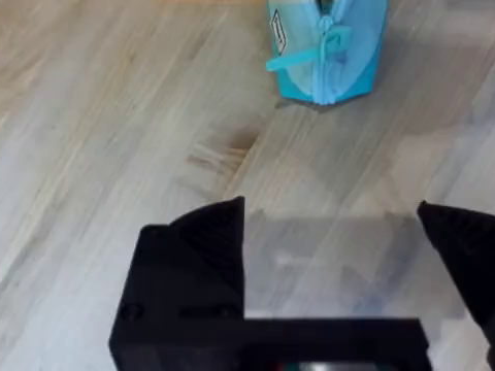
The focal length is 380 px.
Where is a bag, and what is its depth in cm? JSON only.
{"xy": [328, 34], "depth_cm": 23.8}
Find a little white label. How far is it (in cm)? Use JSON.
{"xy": [275, 24], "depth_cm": 29.5}
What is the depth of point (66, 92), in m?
0.364
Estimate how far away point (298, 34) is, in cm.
26.3
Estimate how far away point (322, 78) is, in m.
0.269
